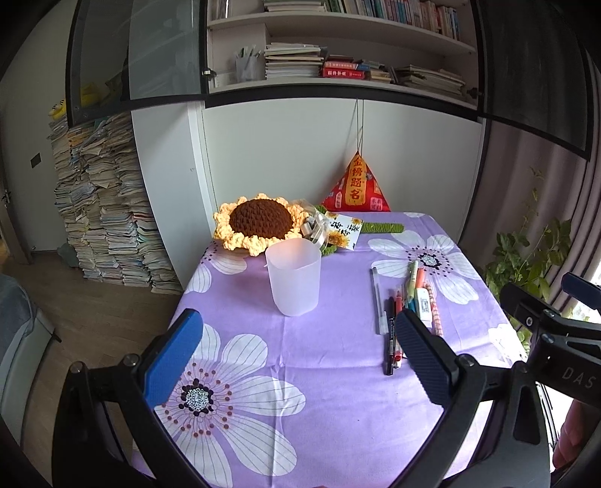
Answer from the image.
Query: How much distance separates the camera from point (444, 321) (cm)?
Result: 30.7 centimeters from the camera.
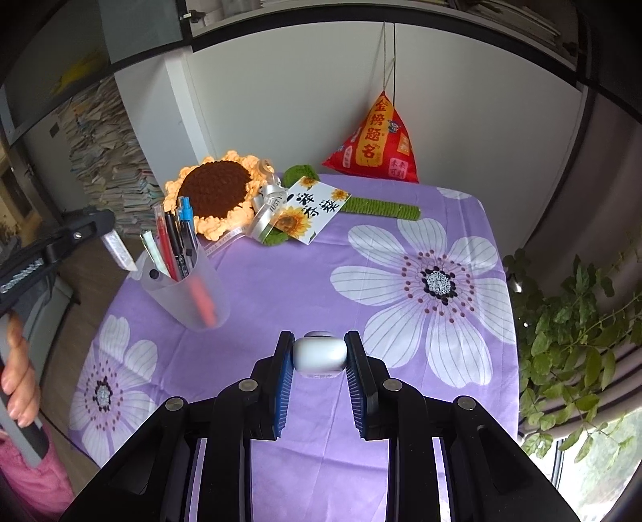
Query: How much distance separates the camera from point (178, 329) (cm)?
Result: 27.3 centimeters from the camera.
